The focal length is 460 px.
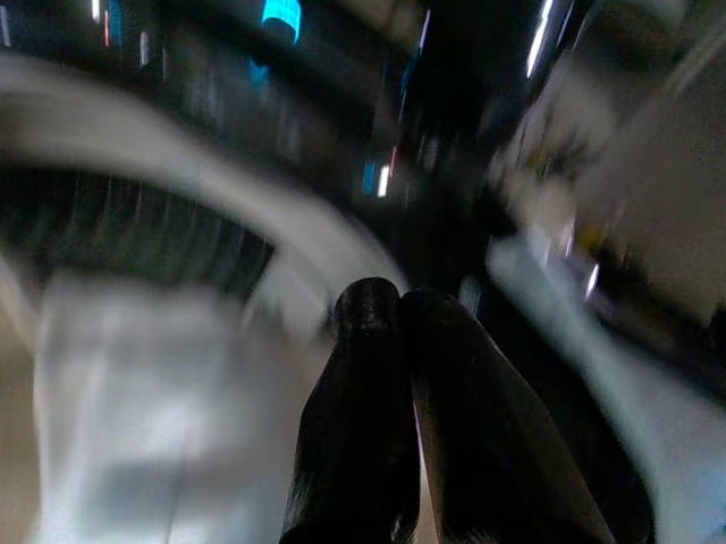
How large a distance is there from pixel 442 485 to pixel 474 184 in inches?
17.68

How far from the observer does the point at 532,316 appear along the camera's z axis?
29.3 cm

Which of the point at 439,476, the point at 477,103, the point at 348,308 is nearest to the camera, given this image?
the point at 439,476

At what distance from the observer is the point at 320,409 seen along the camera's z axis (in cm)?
6.4

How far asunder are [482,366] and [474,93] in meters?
0.419

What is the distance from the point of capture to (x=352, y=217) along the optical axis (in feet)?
1.723

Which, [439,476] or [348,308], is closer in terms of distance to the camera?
[439,476]

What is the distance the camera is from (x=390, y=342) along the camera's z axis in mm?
74

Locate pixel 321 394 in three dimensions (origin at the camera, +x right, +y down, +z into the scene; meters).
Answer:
(-0.006, 0.019, 0.067)

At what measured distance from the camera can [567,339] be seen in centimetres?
26.4

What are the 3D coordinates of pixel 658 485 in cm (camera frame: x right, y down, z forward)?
(12.5, 9.4, 19.3)

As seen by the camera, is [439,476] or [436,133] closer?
[439,476]

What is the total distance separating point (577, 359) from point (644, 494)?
0.240 feet

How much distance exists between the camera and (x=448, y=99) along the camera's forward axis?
44.1cm

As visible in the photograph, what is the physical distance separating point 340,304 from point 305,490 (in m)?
0.041

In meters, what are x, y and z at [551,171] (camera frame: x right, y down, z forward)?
(0.476, -0.234, 1.153)

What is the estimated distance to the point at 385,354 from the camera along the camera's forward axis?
7.2cm

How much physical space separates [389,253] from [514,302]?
20.4 cm

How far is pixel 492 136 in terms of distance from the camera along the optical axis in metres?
0.457

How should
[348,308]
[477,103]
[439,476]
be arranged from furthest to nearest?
[477,103], [348,308], [439,476]

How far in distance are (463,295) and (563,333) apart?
96 millimetres

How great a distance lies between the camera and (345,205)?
1.693 ft

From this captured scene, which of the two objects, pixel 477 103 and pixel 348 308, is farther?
pixel 477 103
